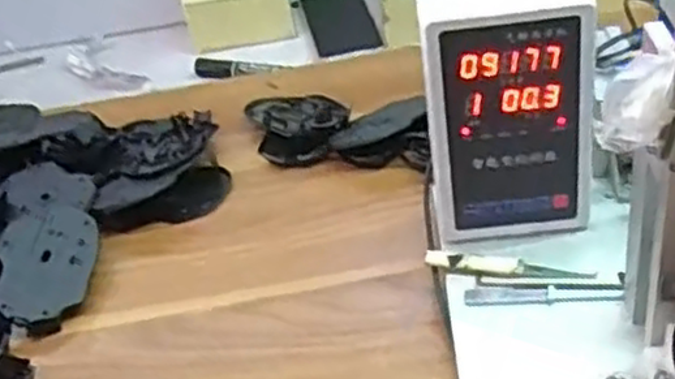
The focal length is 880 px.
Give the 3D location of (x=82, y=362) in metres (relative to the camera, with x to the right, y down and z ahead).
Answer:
(-0.181, 0.123, 0.633)

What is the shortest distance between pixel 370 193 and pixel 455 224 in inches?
5.39

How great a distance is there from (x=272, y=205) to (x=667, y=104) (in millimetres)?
417

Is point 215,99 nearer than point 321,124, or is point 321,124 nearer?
point 321,124

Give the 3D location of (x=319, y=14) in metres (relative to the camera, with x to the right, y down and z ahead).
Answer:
(-0.021, -0.209, 1.067)

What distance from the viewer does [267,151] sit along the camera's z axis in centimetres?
81.1

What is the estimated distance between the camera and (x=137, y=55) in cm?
105.7

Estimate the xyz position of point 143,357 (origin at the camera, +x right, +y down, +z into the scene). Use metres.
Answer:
(-0.138, 0.120, 0.635)

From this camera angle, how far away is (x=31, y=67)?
3.561 feet

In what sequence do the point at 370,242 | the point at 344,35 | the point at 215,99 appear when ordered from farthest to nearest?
the point at 344,35, the point at 215,99, the point at 370,242

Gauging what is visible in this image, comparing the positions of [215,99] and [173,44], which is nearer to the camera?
[215,99]

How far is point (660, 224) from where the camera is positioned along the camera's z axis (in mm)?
463

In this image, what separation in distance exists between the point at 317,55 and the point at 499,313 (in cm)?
49.5

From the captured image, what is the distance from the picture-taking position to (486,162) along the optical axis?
1.965 ft

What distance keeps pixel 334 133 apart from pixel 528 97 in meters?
0.26

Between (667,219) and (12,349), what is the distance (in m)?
0.46

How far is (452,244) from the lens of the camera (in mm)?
635

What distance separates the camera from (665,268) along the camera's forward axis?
47.3 centimetres

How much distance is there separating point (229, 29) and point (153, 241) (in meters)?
0.38

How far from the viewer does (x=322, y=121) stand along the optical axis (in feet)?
2.67

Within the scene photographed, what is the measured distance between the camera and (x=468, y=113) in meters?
0.58

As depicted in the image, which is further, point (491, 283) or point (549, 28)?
point (491, 283)

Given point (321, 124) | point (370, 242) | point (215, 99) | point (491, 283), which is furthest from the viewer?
point (215, 99)
